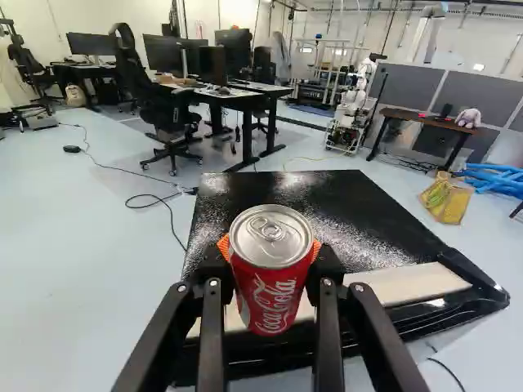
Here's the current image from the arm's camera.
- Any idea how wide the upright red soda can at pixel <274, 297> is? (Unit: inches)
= 2.0
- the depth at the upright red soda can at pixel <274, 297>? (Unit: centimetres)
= 13.7
